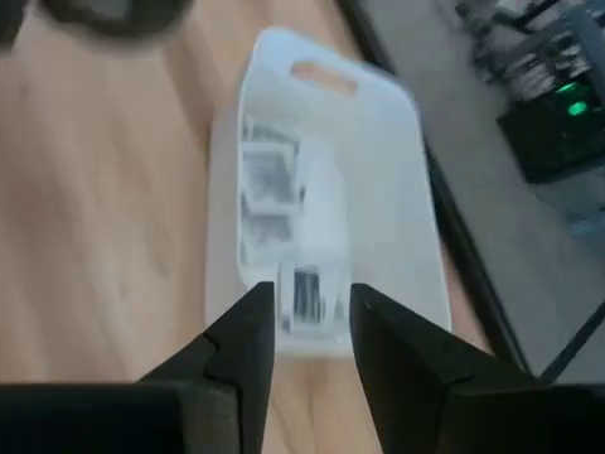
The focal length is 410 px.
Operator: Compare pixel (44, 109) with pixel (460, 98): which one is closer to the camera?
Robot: The closer one is pixel (44, 109).
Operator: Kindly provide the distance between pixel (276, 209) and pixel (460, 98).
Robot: They're about 2.494 meters apart.
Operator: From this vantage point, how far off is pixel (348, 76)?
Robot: 0.289 meters.
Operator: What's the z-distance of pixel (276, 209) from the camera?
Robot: The depth is 0.301 meters.
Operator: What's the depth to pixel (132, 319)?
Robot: Roughly 0.229 meters from the viewpoint.
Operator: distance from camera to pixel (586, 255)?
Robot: I'd estimate 2.721 meters.
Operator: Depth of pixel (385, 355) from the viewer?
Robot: Its depth is about 0.081 meters.
